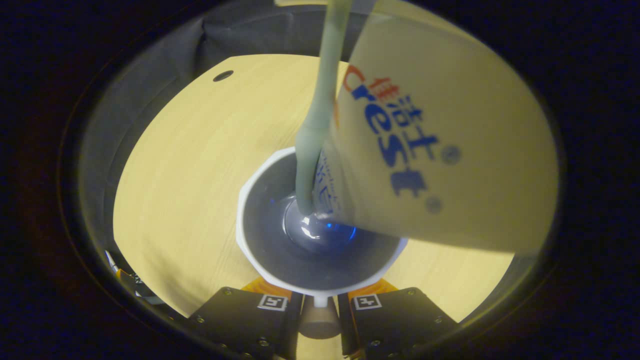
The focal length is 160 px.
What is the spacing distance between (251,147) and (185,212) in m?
0.143

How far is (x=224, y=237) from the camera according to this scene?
0.157 meters

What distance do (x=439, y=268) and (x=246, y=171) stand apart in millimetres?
296

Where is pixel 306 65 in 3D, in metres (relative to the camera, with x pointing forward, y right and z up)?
(0.249, -0.030, 0.285)

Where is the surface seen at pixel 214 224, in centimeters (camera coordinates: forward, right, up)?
(16.0, -13.1, -5.6)

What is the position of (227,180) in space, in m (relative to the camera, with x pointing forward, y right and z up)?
(0.175, -0.115, 0.005)

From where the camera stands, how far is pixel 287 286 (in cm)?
7.0

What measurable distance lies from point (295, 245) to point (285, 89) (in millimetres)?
260

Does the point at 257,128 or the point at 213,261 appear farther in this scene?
the point at 257,128

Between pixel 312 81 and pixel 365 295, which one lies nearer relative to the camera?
pixel 365 295

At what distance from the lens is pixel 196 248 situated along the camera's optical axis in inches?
5.87

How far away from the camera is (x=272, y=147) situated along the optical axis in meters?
0.188

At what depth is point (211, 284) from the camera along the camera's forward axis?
5.34 inches

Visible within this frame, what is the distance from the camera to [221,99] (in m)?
0.215

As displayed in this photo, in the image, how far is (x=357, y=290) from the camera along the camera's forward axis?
0.071 meters

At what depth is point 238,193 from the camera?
0.172 meters

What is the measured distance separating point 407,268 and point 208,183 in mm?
282

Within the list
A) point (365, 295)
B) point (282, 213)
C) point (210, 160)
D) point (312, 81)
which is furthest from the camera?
point (312, 81)

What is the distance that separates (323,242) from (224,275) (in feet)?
0.464

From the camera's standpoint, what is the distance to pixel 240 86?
22.6 cm

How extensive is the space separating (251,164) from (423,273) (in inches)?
10.69

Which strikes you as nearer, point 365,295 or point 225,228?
point 365,295

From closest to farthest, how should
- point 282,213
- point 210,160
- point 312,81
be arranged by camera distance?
point 282,213
point 210,160
point 312,81
